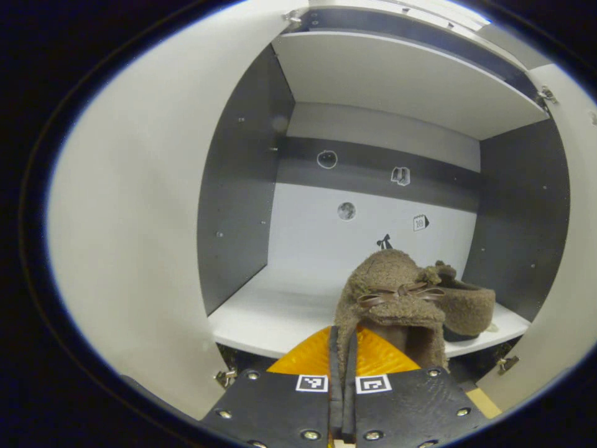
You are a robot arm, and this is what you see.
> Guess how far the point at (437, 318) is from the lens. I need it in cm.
roughly 9.5 cm
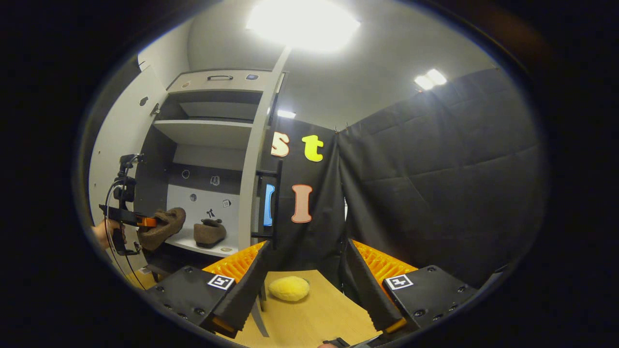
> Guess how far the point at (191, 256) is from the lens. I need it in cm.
roughly 47.4 cm
